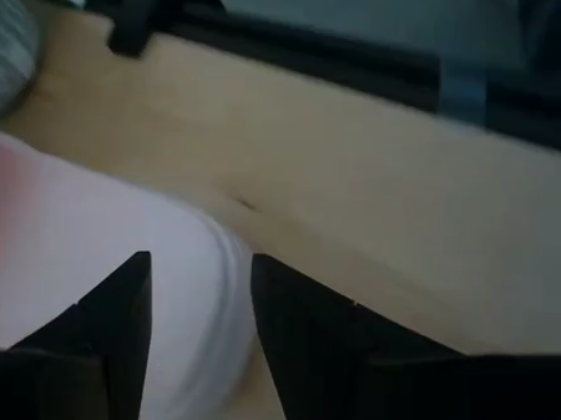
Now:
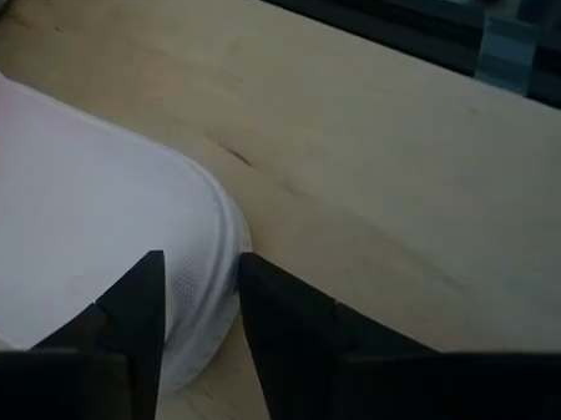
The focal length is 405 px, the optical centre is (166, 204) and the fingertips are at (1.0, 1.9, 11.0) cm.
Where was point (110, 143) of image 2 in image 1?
[131, 206]
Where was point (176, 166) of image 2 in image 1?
[185, 217]
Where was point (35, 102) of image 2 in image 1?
[64, 175]
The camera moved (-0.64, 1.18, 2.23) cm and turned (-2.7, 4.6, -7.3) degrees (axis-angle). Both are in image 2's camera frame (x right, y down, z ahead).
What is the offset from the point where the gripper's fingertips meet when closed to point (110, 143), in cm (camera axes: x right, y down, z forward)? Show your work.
In image 1: (131, 206)
Lens distortion: small
With the camera's turn undone = (131, 206) rotated by (2.7, -4.6, 7.3) degrees = (99, 180)
Shift in y = 180 - 143 = 37 px
Pixels from centre = 180 - 204 = -24 px
Depth = (focal length * move down - pixels from centre * move ahead) / shift = (405 * 1.18 - (-24) * 2.23) / 37 = (477.9 - (-53.52)) / 37 = 531.42 / 37 = 14.4 cm
Right of the camera = (x - centre x) * depth / focal length = (110 - 166) * 14.4 / 405 = -2.0 cm
Down from the camera = (y - centre y) * depth / focal length = (143 - 204) * 14.4 / 405 = -2.2 cm
From the fingertips = (right, down, depth) - fingertips = (-2.0, -2.2, 14.4) - (1.0, 1.9, 11.0) = (-3.0, -4.1, 3.4) cm
Between the fingers? no
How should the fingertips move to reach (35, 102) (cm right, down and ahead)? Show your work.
In image 1: (64, 175)
Lens distortion: small
With the camera's turn undone = (64, 175) rotated by (2.7, -4.6, 7.3) degrees = (34, 140)
Shift in y = 140 - 102 = 38 px
Pixels from centre = 140 - 204 = -64 px
Depth = (focal length * move down - pixels from centre * move ahead) / shift = (405 * 1.18 - (-64) * 2.23) / 38 = (477.9 - (-142.72)) / 38 = 620.62 / 38 = 16.3 cm
Right of the camera = (x - centre x) * depth / focal length = (35 - 166) * 16.3 / 405 = -5.3 cm
Down from the camera = (y - centre y) * depth / focal length = (102 - 204) * 16.3 / 405 = -4.1 cm
From the fingertips = (right, down, depth) - fingertips = (-5.3, -4.1, 16.3) - (1.0, 1.9, 11.0) = (-6.3, -6.0, 5.3) cm
Between the fingers? no
